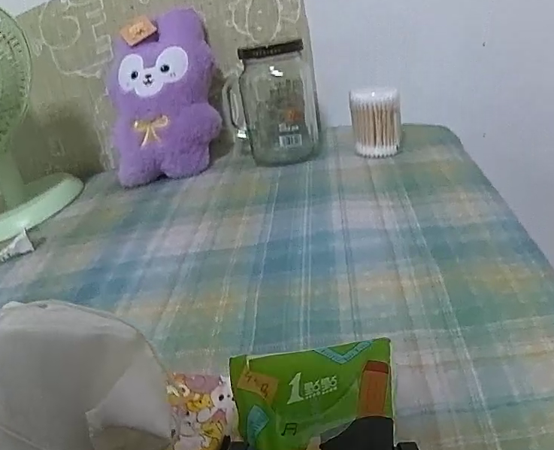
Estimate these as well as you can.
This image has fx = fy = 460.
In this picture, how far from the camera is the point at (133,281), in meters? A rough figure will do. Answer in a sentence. The point at (133,281) lies at roughly 0.36 meters from the camera.
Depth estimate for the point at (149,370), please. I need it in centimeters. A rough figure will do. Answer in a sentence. The distance from the camera to the point at (149,370) is 11 centimeters.
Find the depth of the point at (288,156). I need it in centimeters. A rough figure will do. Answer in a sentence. The estimated depth of the point at (288,156) from the camera is 53 centimeters.
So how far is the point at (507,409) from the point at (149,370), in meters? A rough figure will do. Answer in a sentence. The Euclidean distance from the point at (507,409) to the point at (149,370) measures 0.17 meters.
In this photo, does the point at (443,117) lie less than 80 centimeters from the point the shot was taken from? yep
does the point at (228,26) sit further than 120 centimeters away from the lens nope
